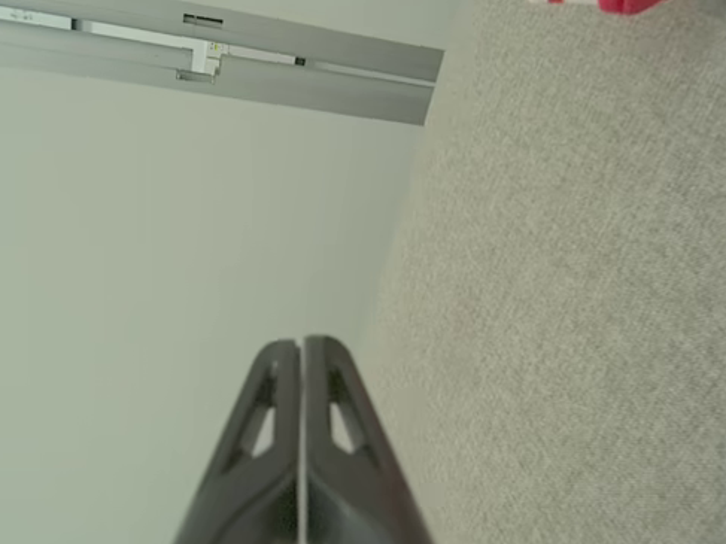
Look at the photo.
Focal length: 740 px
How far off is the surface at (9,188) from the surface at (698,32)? ~26 inches
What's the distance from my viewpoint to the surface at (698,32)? ~8 inches
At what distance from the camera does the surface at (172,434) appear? ~35 inches
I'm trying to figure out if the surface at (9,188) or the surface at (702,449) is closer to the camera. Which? the surface at (702,449)
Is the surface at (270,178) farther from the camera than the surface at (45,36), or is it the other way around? the surface at (270,178)
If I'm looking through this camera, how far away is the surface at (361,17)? ~27 inches
